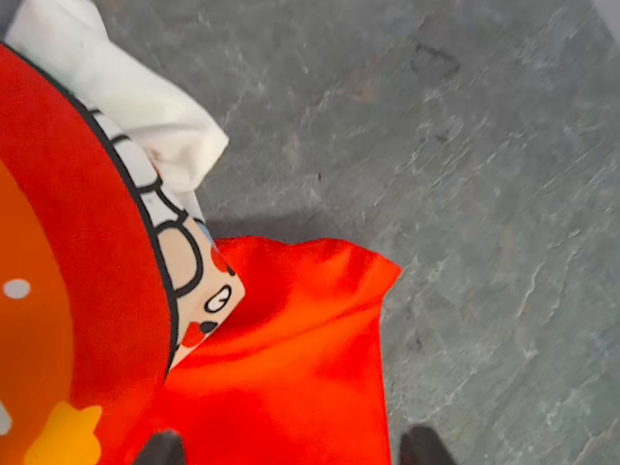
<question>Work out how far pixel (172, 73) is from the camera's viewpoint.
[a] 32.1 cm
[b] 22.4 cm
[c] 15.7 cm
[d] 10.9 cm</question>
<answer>a</answer>
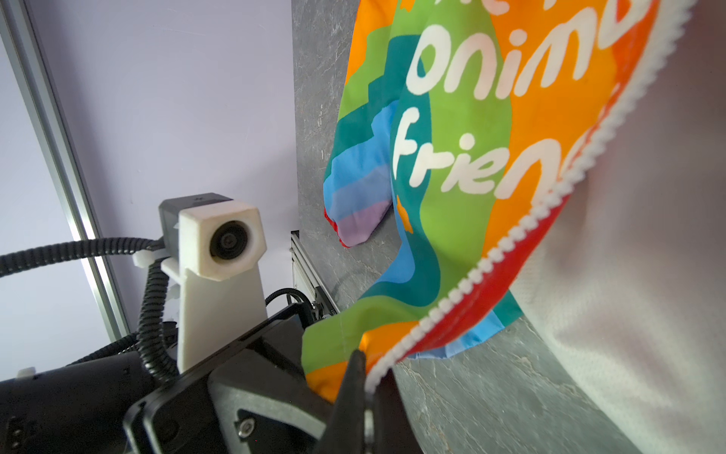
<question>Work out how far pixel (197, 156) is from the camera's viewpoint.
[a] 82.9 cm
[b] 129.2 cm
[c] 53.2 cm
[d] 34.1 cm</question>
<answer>c</answer>
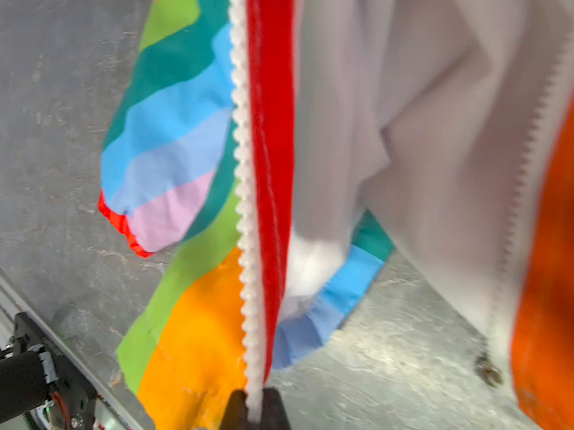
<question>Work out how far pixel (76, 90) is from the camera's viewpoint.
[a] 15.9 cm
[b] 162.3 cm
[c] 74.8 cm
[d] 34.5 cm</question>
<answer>d</answer>
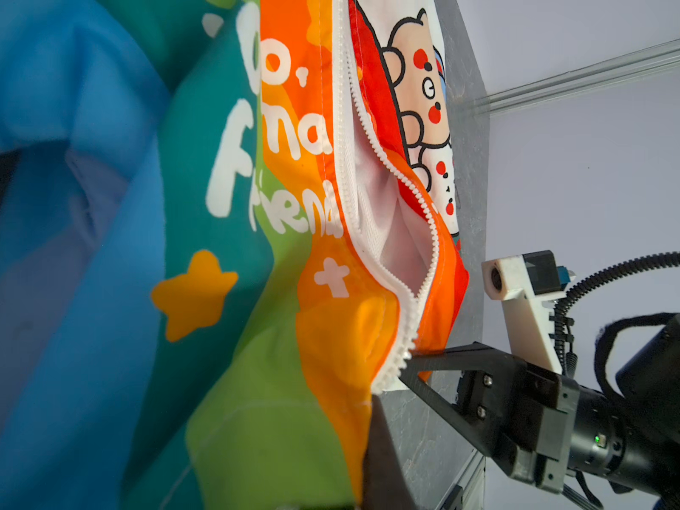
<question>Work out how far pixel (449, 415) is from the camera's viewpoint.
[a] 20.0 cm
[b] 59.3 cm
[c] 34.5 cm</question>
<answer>a</answer>
